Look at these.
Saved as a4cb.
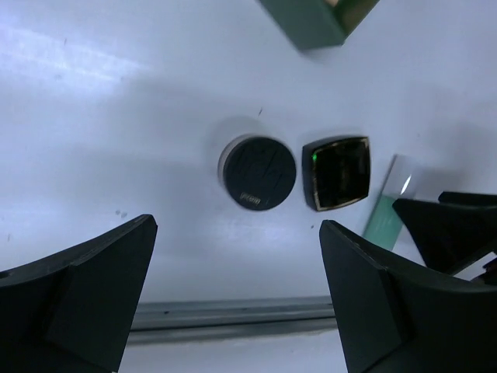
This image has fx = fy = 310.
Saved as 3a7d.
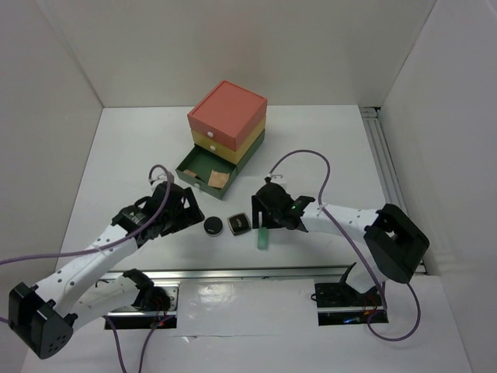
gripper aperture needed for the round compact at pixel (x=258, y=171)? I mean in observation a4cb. approximately 5.9 cm
